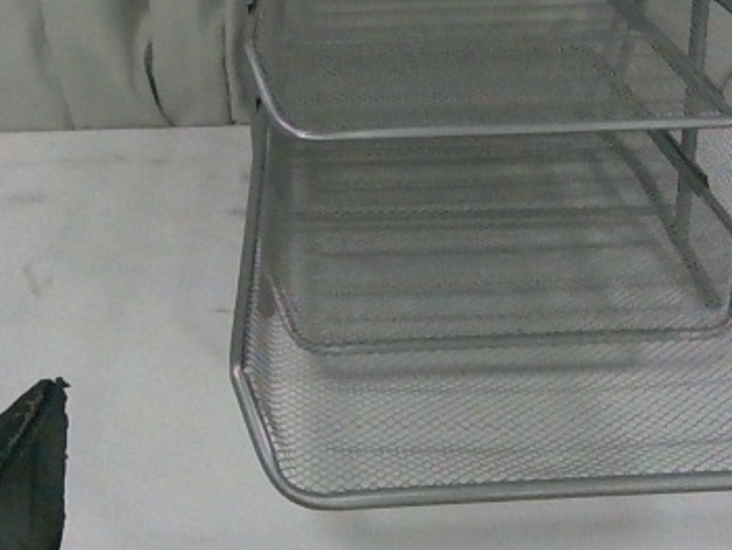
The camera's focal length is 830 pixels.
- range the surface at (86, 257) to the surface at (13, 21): 0.234 m
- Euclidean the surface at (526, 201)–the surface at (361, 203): 0.125 m
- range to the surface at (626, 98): 0.554 m
